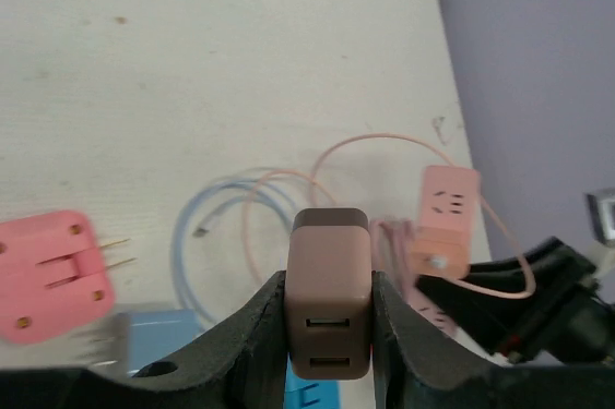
**How long is the brown charger at (328, 291)?**
approx. 0.055 meters

**Looking at the brown charger at (328, 291), how wide is it?**
approx. 0.025 meters

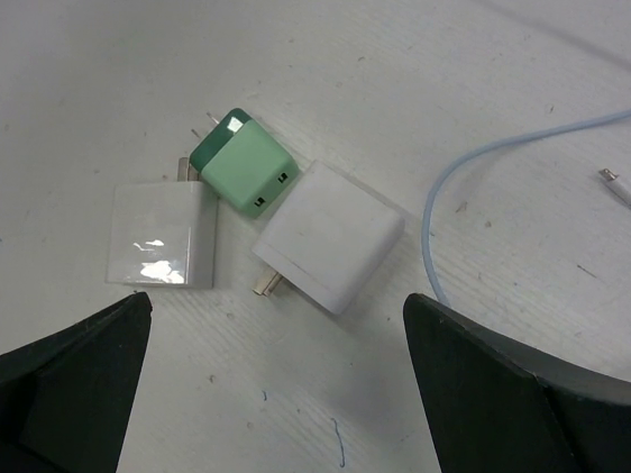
**Looking at the matte white charger at (330, 236), how wide is it?**
approx. 0.055 meters

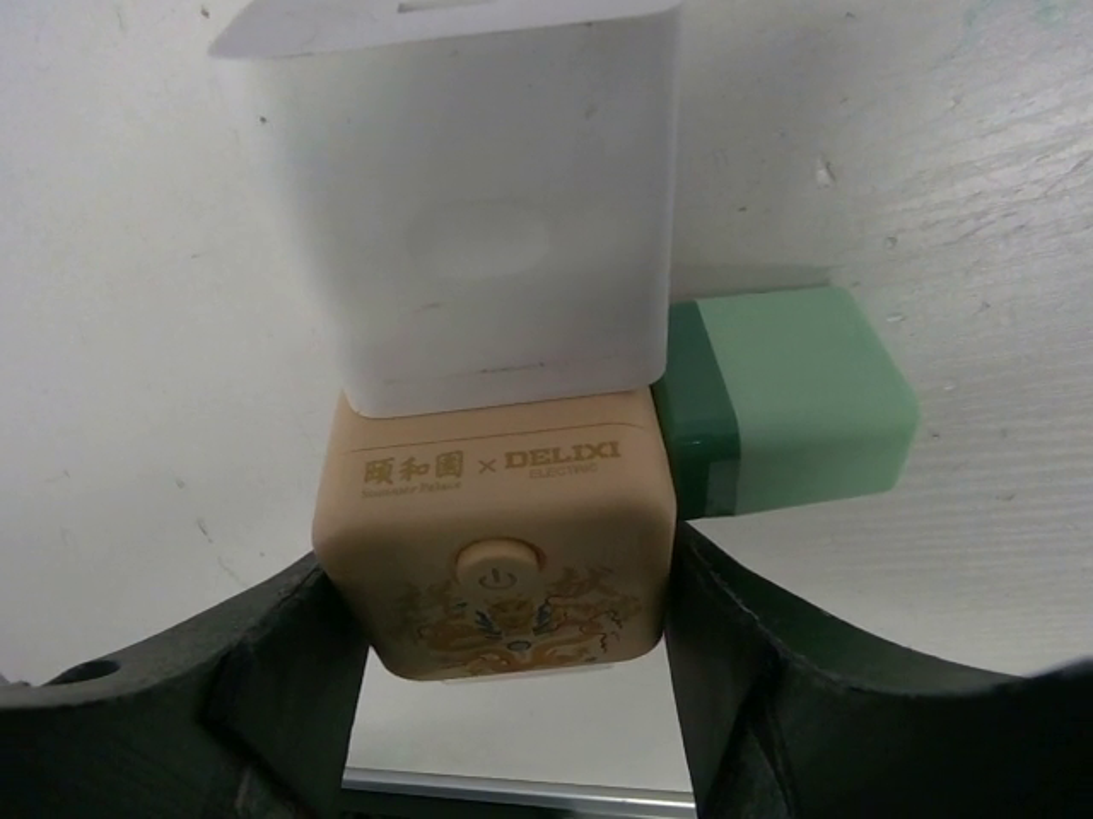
**Looking at the socket cube at (492, 533), how wide is it?**
approx. 0.055 meters

